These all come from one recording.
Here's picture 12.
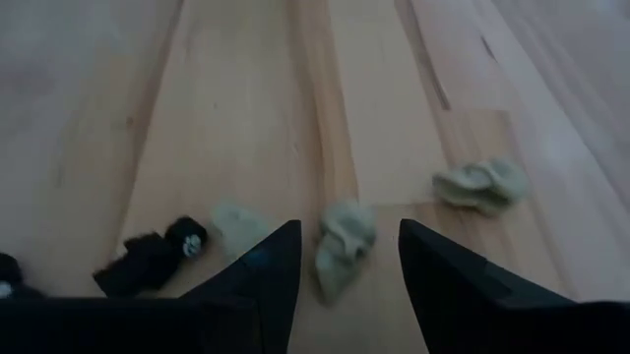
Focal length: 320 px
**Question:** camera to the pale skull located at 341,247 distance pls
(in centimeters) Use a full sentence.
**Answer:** In camera coordinates, the pale skull located at 341,247 has a depth of 10.5 centimeters.

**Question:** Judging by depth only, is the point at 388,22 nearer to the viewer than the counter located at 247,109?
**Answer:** No.

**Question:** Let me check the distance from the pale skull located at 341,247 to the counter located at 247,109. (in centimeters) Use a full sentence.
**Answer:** The distance from the pale skull located at 341,247 to the counter located at 247,109 is 8.8 centimeters.

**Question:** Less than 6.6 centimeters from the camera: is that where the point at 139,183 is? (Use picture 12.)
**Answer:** No.

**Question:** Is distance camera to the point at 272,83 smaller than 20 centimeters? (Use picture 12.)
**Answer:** Yes.

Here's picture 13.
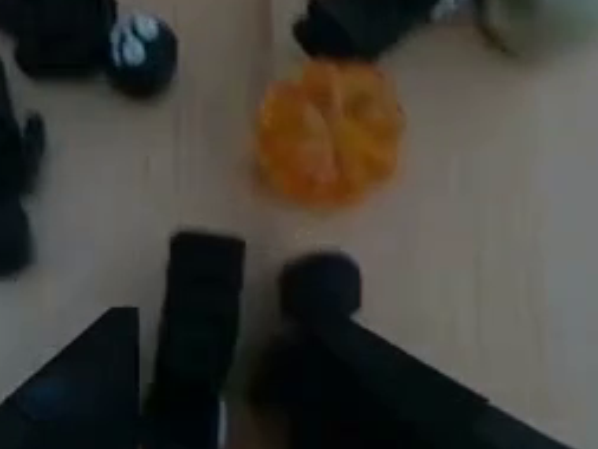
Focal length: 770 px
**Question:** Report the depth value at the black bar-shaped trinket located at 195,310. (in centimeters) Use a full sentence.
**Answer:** Looking through the camera, the black bar-shaped trinket located at 195,310 is about 11.6 centimeters away.

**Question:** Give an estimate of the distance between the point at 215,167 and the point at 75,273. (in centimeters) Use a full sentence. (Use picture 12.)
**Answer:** Between the point at 215,167 and the point at 75,273, the distance is 6.3 centimeters.

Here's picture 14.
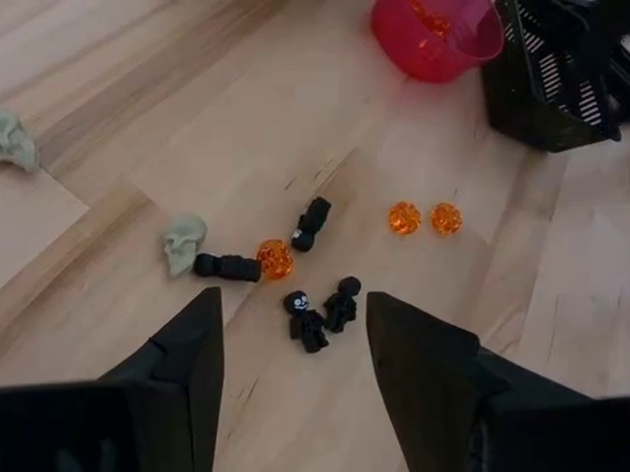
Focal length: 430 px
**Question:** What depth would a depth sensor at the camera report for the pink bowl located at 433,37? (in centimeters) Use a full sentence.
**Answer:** Measured from the camera, the pink bowl located at 433,37 is 34.9 centimeters away.

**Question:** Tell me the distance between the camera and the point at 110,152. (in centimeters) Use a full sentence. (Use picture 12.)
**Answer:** Relative to the camera, the point at 110,152 sits at a depth of 14.1 centimeters.

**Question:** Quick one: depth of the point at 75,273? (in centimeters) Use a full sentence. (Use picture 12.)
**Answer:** The range from the camera to the point at 75,273 is 11.3 centimeters.

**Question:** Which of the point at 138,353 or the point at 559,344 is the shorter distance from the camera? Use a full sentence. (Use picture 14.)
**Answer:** For the point at 138,353 versus the point at 559,344, closer to the camera is the point at 138,353.

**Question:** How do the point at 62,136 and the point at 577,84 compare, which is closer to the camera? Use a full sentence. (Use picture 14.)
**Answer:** Out of the point at 62,136 and the point at 577,84, closest to the camera is the point at 62,136.

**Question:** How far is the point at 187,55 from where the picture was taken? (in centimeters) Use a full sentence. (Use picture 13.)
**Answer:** The point at 187,55 lies at roughly 13.5 centimeters from the camera.

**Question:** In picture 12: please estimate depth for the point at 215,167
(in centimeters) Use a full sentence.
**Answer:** The point at 215,167 has a depth from the camera of 13.9 centimeters.

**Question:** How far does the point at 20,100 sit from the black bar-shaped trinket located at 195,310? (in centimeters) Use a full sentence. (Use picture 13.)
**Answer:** The distance of the black bar-shaped trinket located at 195,310 from the point at 20,100 is about 4.8 centimeters.

